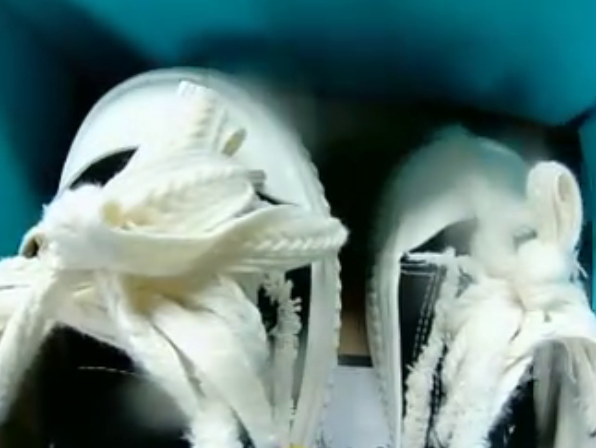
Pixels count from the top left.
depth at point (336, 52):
16.9 cm
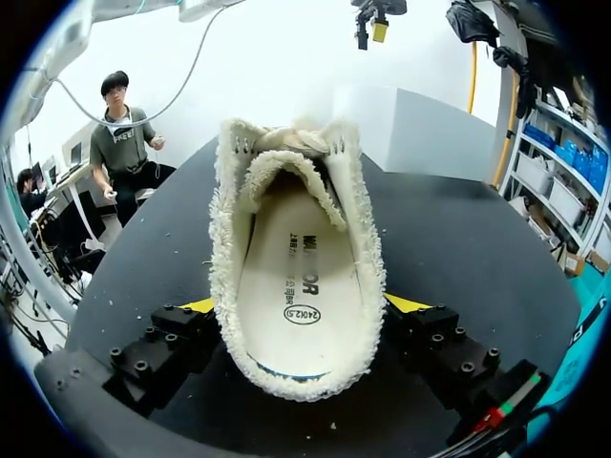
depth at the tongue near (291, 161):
10.6 cm
